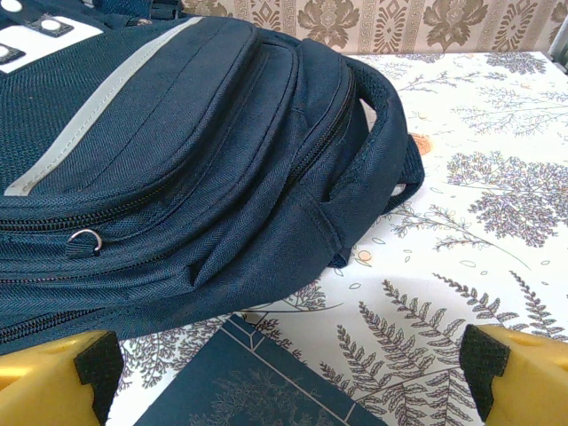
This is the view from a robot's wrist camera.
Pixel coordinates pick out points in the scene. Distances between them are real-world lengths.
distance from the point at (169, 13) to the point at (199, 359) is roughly 327 mm
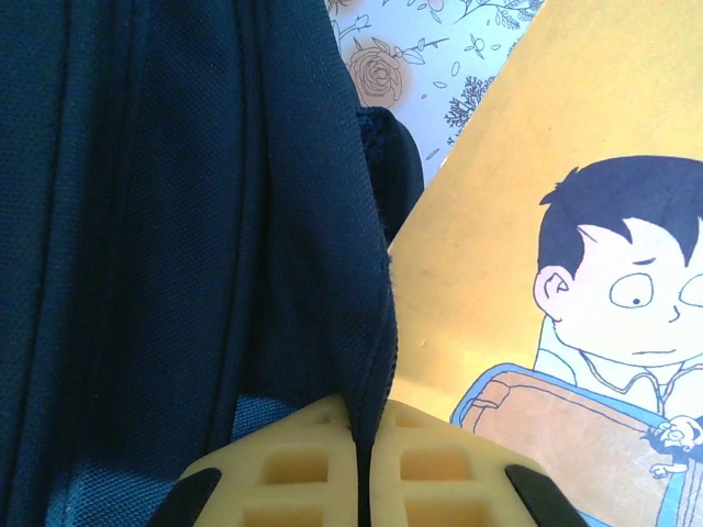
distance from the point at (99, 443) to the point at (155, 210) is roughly 45 mm
